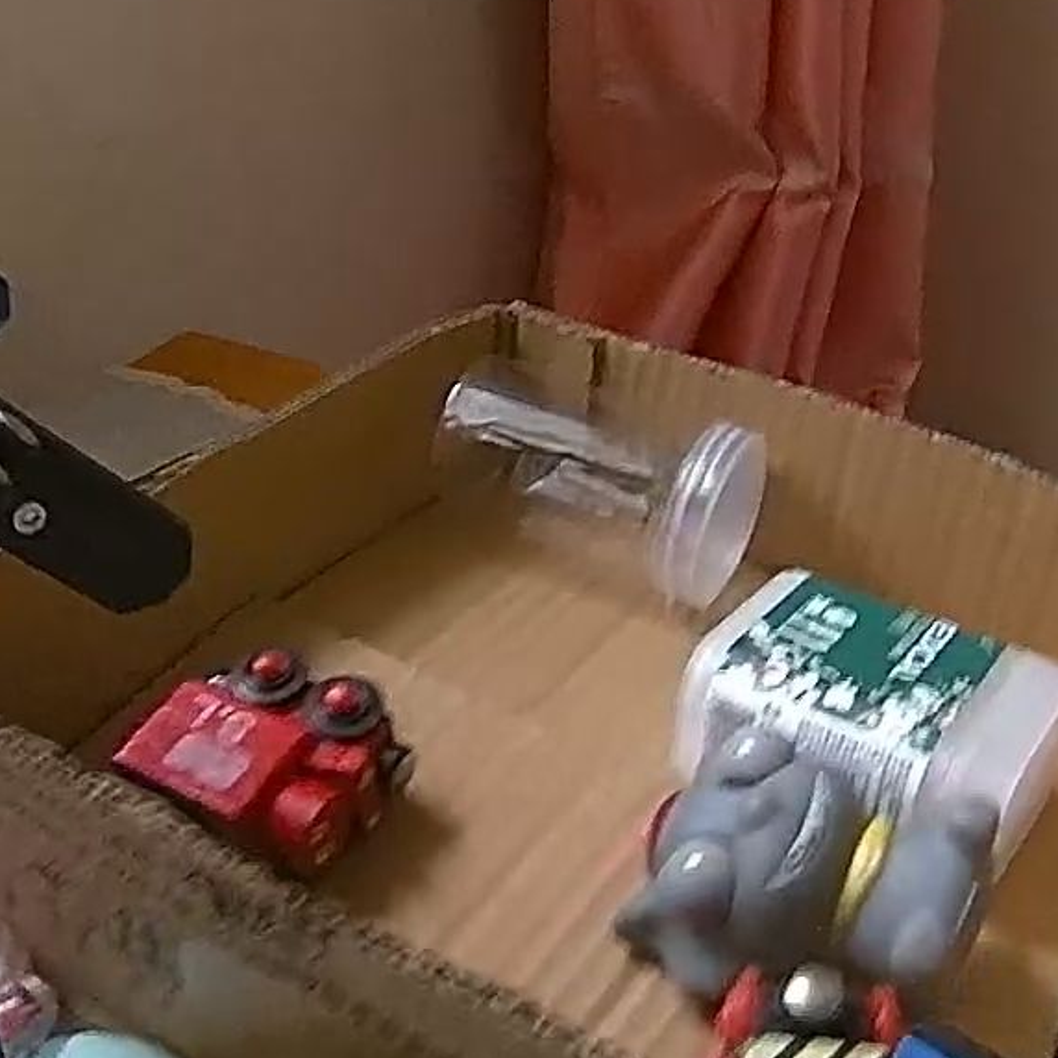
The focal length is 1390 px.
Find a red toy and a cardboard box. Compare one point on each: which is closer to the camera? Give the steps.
Red toy: at (287, 762), depth: about 30.0 cm
Cardboard box: at (430, 1021), depth: about 21.1 cm
Compare the depths: 21.1 < 30.0
Closer to the camera: cardboard box
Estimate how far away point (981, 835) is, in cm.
25.4
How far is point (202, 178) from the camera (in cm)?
63.4
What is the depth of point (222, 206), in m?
0.655
